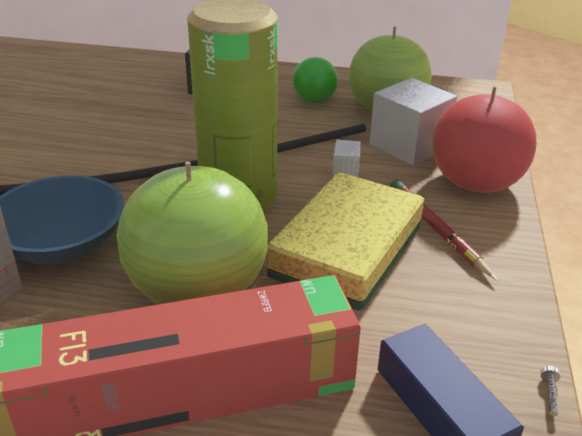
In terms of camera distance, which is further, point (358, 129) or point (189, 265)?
point (358, 129)

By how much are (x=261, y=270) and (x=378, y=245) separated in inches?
2.88

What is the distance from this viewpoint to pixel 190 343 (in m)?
0.31

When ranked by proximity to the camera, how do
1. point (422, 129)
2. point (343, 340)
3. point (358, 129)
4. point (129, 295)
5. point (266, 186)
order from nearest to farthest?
1. point (343, 340)
2. point (129, 295)
3. point (266, 186)
4. point (422, 129)
5. point (358, 129)

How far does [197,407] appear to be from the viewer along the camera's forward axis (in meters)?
0.32

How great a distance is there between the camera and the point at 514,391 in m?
0.34

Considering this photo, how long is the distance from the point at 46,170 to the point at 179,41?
442 mm

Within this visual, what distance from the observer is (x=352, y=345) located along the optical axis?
32.4cm

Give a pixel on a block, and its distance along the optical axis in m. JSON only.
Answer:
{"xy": [346, 157], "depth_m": 0.480}

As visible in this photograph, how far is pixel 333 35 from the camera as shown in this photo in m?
0.86

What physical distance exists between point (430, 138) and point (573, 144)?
186.4 centimetres

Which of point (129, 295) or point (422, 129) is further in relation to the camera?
point (422, 129)

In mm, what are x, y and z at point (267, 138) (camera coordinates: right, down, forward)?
(-15, -50, 435)

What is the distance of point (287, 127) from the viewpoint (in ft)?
1.88

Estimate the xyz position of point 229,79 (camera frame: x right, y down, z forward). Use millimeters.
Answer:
(-36, -81, 401)

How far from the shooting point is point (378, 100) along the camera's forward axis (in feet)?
1.72

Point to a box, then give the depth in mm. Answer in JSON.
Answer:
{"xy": [151, 364], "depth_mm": 297}

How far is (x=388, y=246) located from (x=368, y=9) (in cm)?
51.2

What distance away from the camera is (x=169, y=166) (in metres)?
0.51

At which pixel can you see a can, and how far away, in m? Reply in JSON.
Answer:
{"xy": [236, 91], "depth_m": 0.406}
